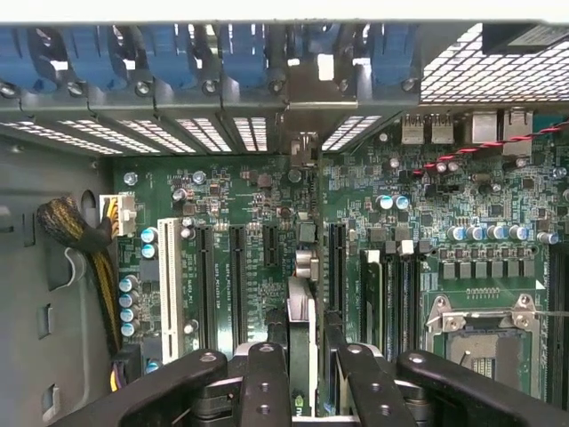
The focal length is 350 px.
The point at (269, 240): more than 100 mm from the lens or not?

yes

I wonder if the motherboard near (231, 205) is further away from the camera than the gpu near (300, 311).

yes

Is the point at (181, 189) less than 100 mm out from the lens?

no

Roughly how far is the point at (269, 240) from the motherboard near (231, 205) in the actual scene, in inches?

~1.3 in

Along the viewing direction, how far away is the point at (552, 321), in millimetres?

~225 mm

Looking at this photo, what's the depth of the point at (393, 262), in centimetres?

~21.4 cm

